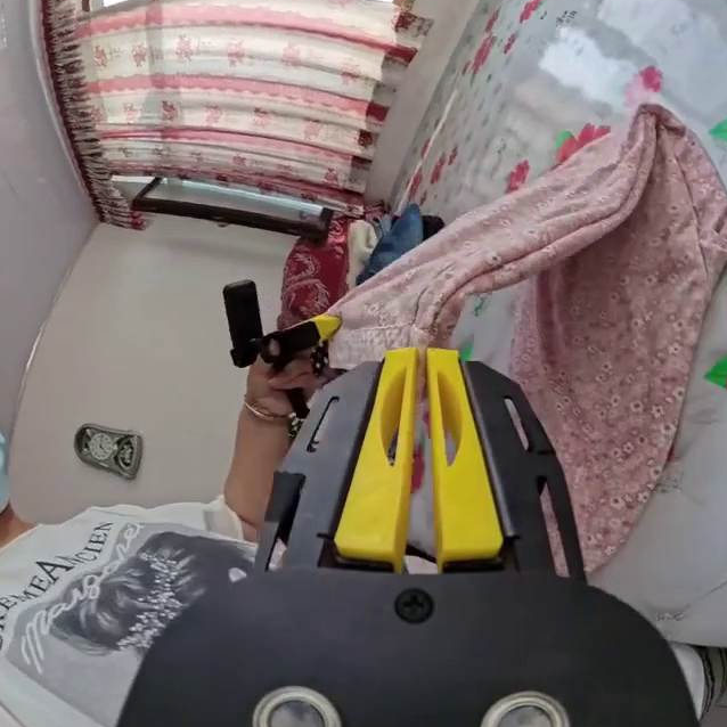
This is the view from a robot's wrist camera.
If I'm looking through this camera, how far away is point <168, 152>? Round it. Use a full sentence.
The image puts point <168, 152> at a depth of 1.7 meters.
Guess how far point <564, 131> is from the lens. Round it. Use a full sentence.
Seen from the camera, point <564, 131> lies at a depth of 0.4 meters.
Pick the farther one: point <135, 471> or point <213, 253>. Use a full sentence.
Ranking point <135, 471> and point <213, 253> by depth, the farther comes out as point <213, 253>.
Say how far point <564, 131> is from point <168, 152>. Round it. Use a full sentence.
In the real scene, point <564, 131> and point <168, 152> are separated by 2.4 meters, point to point.
When you look at this photo, can you tell me which of the two, point <154, 458> or point <154, 260>, is positioned farther away from the camera that took it? Use a full sentence.
Of point <154, 458> and point <154, 260>, the more distant from the viewpoint is point <154, 260>.
From this vantage point, how far off is point <156, 243>? Round it. Use a full sentence.
In camera coordinates, point <156, 243> has a depth of 2.3 meters.
Distance between point <156, 243> and point <135, 471> please
Round it. Use a full sentence.
Point <156, 243> and point <135, 471> are 1.8 meters apart.
